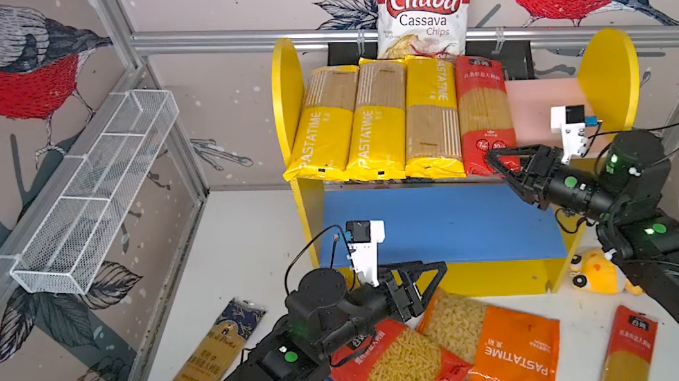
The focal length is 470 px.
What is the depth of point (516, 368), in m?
0.886
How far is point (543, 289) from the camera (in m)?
1.028
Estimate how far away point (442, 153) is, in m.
0.682
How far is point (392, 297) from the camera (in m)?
0.609
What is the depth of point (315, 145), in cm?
69.4
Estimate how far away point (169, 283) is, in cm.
110.9
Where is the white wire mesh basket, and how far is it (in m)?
(123, 153), 0.869 m
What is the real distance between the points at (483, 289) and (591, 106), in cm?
43.6
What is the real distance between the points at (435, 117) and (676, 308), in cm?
42.5
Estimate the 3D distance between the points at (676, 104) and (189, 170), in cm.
119.9
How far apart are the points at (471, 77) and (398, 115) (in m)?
0.153
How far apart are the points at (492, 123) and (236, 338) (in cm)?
64.1
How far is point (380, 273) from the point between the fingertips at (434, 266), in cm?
9.5
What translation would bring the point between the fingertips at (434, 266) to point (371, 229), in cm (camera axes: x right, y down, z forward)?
-9.0, -5.5, -5.6
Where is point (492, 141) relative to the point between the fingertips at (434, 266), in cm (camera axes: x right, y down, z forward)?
8.5, -18.5, -0.5
